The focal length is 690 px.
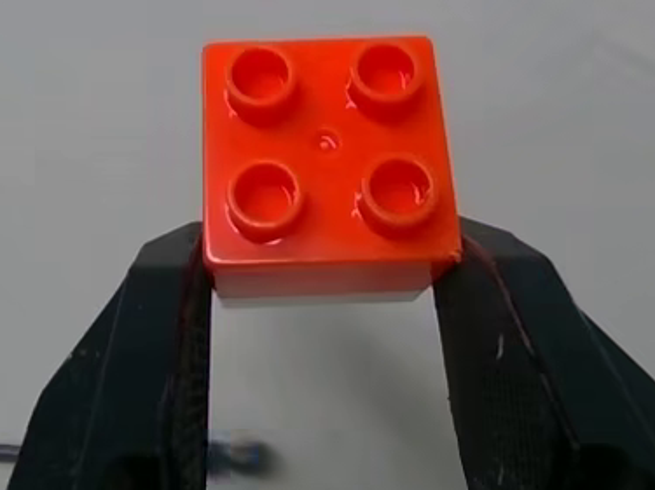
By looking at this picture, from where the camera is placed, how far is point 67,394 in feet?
0.211

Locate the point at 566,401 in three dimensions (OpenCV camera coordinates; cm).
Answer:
(2.1, 1.4, 6.6)

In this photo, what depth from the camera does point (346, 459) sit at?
138 millimetres

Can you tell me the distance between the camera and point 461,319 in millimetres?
89

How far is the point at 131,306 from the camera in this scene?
0.072m

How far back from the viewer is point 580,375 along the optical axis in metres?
0.068

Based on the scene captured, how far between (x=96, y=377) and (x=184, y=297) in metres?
0.013

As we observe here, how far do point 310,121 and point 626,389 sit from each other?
4.6 cm

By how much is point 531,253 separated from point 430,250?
1.1 cm

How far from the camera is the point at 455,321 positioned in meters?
0.091

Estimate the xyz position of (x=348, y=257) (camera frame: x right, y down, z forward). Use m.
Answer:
(0.002, 0.001, 0.084)

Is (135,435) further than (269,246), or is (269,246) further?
(269,246)

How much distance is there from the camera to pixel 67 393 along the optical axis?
64 millimetres

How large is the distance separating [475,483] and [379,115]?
0.149 ft

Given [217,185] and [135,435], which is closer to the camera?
[135,435]

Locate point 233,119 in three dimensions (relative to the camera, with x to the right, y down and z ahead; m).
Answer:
(-0.012, -0.016, 0.088)

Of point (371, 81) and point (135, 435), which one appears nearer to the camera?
point (135, 435)

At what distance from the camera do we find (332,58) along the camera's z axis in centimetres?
9.1

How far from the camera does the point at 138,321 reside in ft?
0.231
